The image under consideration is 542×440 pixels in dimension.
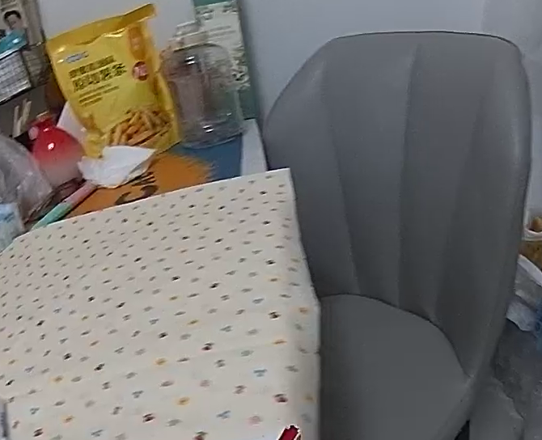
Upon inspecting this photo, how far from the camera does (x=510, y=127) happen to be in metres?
0.585

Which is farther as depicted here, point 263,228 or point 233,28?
point 233,28

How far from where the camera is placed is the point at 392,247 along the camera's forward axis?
838 mm

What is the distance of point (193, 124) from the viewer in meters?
0.884

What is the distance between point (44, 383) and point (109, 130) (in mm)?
606

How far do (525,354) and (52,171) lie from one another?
1.068 metres

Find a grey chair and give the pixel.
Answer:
(408, 248)

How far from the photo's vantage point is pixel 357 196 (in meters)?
0.855

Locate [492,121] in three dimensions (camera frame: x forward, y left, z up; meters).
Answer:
(0.616, -0.290, 0.146)

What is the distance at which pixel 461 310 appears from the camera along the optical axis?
0.697m

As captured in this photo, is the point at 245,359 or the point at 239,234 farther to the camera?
the point at 239,234

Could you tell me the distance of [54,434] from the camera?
30.4 centimetres

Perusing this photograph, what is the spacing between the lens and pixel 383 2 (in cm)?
100.9

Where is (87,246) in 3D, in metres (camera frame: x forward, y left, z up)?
(0.597, 0.229, -0.025)

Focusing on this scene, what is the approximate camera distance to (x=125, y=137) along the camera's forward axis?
88.8cm

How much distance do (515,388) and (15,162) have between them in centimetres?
119.8

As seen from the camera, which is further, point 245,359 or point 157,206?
point 157,206

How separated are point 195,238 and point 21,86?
25.70 inches
